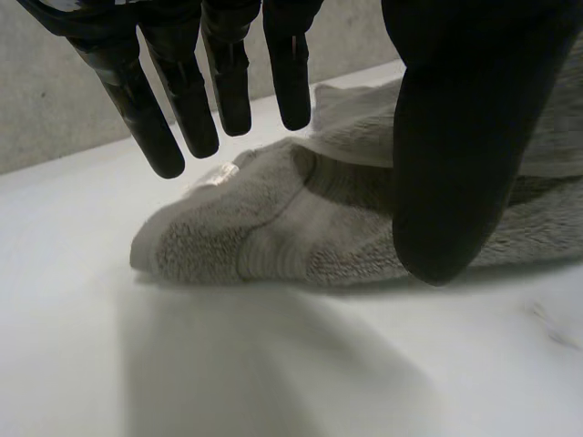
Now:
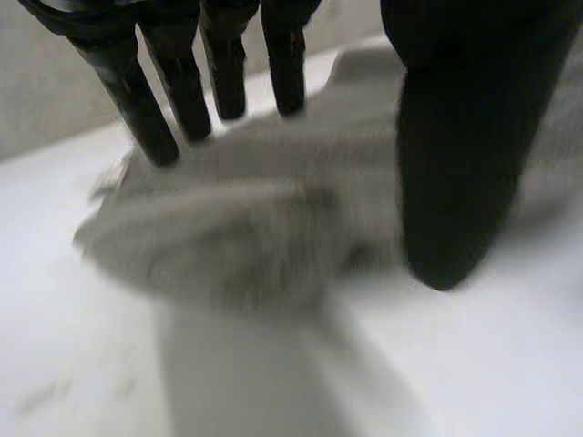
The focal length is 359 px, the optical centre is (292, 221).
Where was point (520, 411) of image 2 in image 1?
out of view
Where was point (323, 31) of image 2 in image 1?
[265, 76]
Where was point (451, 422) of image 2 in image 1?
out of view
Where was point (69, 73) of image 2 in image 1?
out of view
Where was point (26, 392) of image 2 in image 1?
out of view
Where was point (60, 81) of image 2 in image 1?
out of view
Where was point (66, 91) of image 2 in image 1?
out of view
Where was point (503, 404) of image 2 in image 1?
out of view
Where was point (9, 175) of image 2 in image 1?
out of view
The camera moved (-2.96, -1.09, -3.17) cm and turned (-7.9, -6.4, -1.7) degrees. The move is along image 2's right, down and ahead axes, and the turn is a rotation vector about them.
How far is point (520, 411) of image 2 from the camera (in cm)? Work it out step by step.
Match in image 1: out of view, so can't triangulate
Depth by eye ≈ 18.4 cm
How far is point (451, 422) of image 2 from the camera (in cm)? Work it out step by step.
Match in image 1: out of view, so can't triangulate
Depth by eye ≈ 18.4 cm
